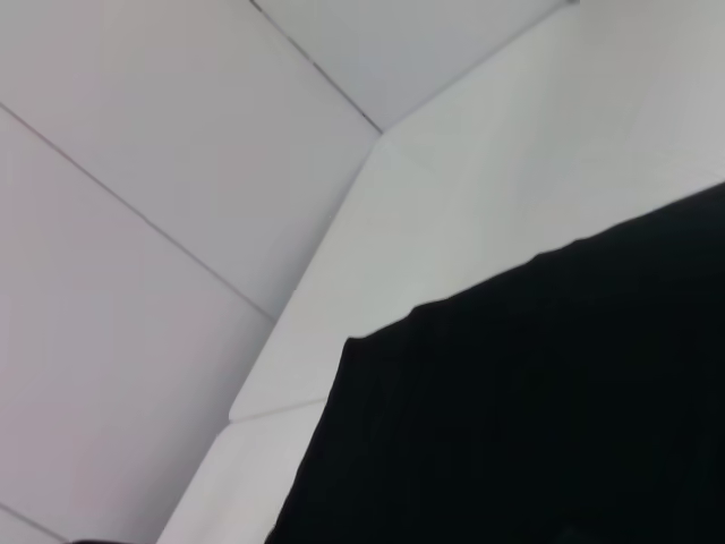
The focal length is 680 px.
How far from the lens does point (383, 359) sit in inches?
26.75

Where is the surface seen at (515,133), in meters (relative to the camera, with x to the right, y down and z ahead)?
(0.169, -0.162, 0.792)

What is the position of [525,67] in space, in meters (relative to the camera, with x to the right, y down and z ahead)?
(0.202, -0.268, 0.897)

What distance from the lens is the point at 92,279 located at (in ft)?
3.022

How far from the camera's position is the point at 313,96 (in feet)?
3.833

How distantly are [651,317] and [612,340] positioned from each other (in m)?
0.029

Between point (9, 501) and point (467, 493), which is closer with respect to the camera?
point (467, 493)

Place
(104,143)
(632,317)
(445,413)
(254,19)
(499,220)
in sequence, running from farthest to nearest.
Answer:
(254,19), (104,143), (499,220), (445,413), (632,317)

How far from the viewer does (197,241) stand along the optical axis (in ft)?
3.324

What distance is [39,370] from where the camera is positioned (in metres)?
0.865

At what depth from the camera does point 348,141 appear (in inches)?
47.12

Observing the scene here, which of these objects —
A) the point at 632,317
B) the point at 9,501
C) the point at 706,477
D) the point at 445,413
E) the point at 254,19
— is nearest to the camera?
the point at 706,477

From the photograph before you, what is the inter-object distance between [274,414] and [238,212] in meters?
0.373

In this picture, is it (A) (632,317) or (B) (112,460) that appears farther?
(B) (112,460)

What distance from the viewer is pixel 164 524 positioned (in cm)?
91.2

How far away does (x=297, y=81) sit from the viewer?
1154 mm

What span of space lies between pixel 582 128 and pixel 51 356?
689mm

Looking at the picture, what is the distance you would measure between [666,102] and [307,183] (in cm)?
65.1

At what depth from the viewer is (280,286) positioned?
1.078m

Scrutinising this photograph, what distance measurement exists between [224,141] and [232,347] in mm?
319

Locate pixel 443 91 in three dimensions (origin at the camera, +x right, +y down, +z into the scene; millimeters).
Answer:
(119, -293, 1103)

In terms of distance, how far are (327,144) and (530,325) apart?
2.351ft

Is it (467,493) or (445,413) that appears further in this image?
(445,413)
